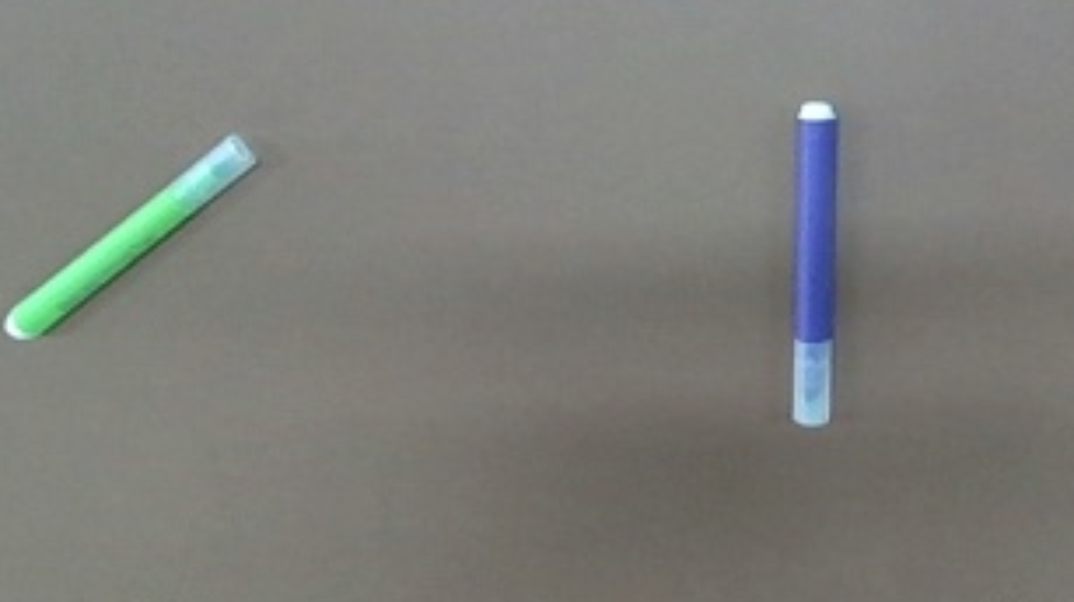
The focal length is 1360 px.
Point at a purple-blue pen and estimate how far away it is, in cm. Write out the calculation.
Position in the image: (820, 127)
Edges: (812, 425), (817, 103)
Apparent span = sqrt((817 - 812)^2 + (425 - 103)^2) = 322 px
Real span ≈ 13.5 cm
Distance from the camera = focal length * real span / apparent span = 1360 * 13.5 / 322 = 57.0 cm
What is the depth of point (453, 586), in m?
0.589
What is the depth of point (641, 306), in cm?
56.6
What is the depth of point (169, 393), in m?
0.586
